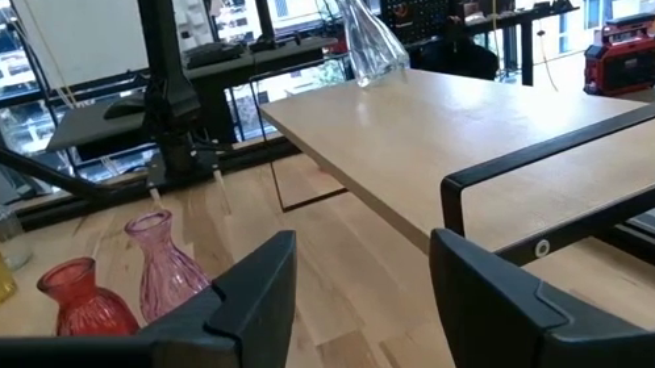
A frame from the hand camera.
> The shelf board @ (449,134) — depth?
The depth of the shelf board @ (449,134) is 292 mm.
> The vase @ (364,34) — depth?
The depth of the vase @ (364,34) is 462 mm.
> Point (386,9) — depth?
The depth of point (386,9) is 2304 mm.
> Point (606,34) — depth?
The depth of point (606,34) is 3402 mm.
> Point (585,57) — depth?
The depth of point (585,57) is 3424 mm.
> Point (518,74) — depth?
The depth of point (518,74) is 3251 mm.
